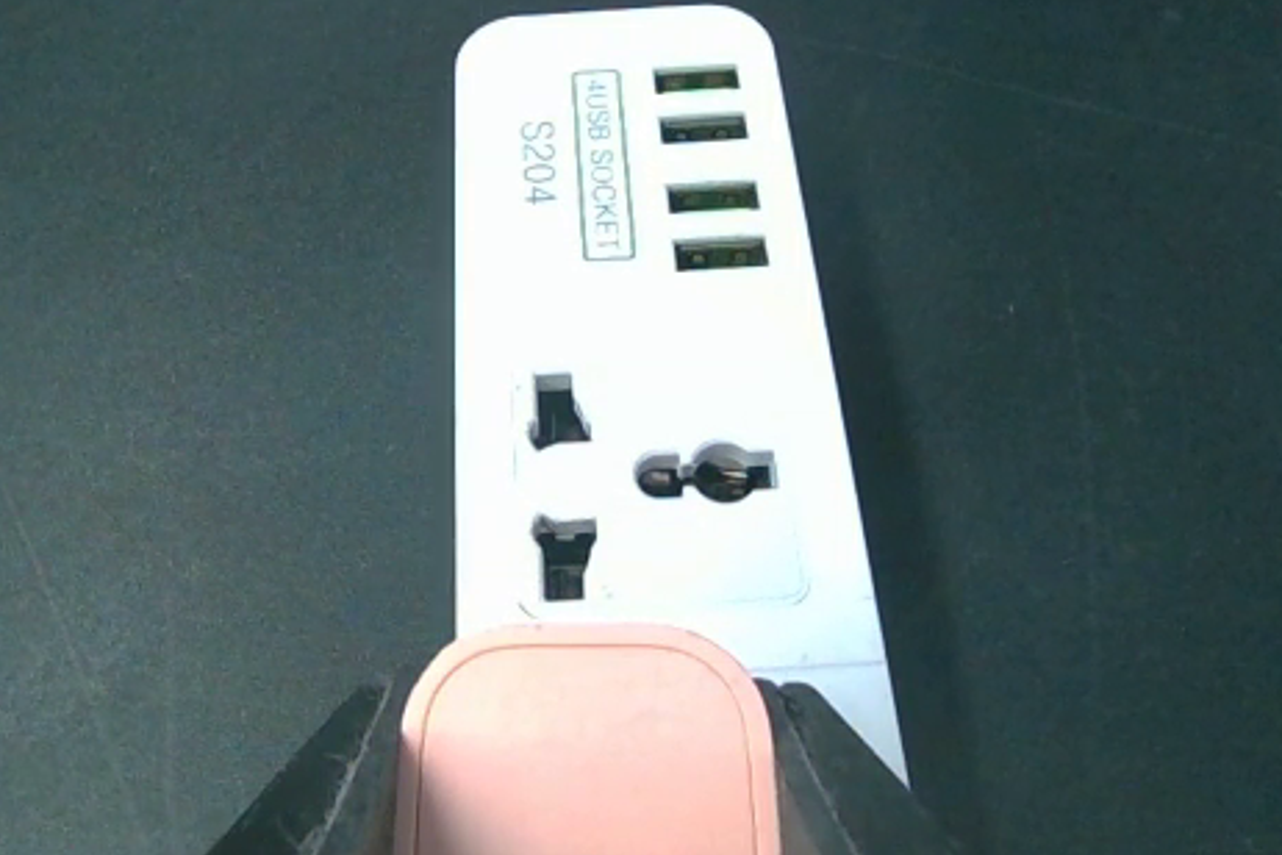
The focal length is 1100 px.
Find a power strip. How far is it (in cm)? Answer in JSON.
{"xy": [653, 442], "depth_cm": 14.0}
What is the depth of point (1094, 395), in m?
0.171
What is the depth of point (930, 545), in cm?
16.1
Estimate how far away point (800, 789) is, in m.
0.077
